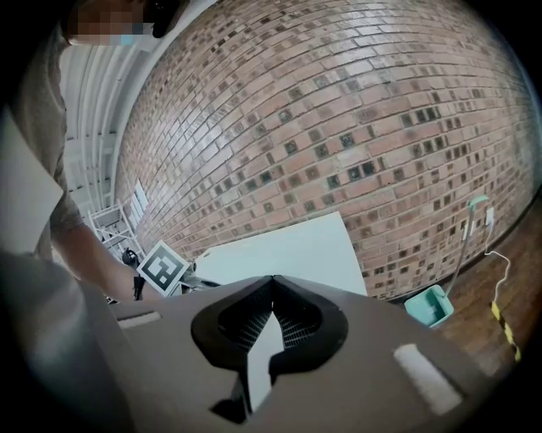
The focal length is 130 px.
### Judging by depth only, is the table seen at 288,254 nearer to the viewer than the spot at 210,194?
Yes.

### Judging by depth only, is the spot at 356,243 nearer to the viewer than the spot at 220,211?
Yes.

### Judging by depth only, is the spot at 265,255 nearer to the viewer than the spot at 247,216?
Yes.

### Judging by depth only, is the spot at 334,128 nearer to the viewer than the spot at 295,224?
Yes.

